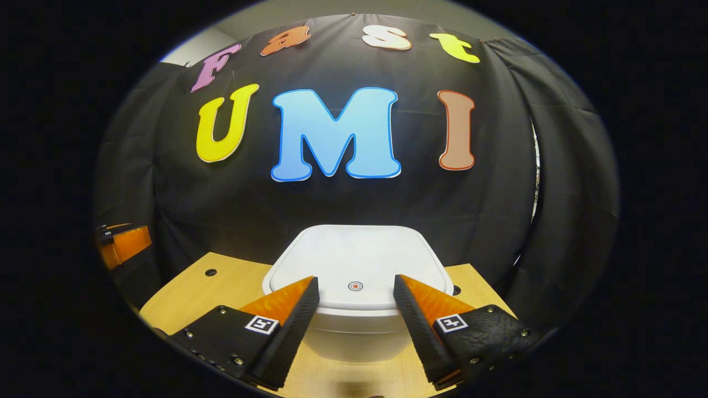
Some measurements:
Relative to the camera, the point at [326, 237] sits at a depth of 25.8 cm.
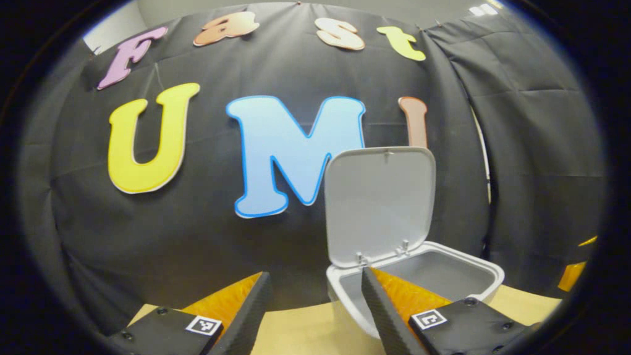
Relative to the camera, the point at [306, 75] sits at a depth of 54.6 cm.
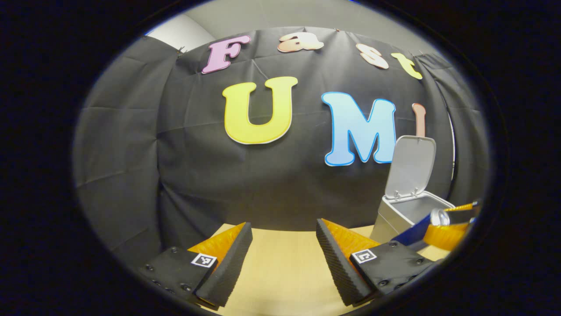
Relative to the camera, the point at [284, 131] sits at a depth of 55.5 cm.
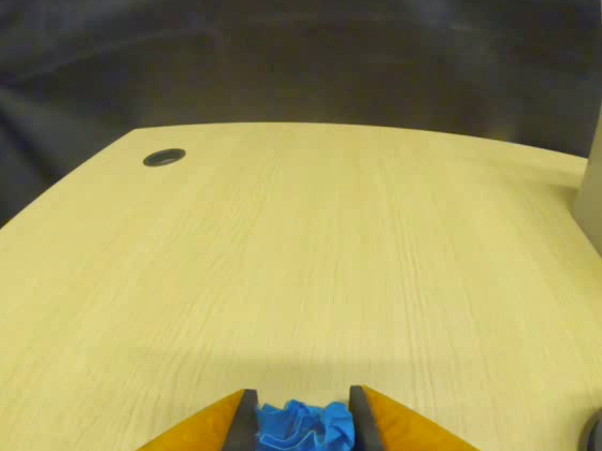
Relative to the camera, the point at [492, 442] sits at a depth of 12.4 cm.
